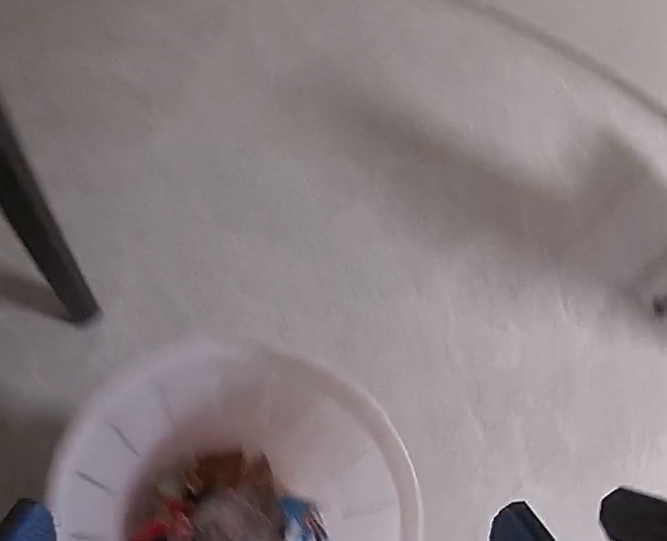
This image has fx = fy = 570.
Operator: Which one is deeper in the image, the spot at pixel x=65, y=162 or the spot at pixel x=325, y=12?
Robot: spot at pixel x=325, y=12
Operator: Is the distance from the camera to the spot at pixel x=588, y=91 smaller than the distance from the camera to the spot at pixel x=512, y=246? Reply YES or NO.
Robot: NO
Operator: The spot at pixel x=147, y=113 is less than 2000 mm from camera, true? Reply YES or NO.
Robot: YES
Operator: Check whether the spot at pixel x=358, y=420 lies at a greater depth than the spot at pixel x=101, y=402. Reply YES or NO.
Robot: YES
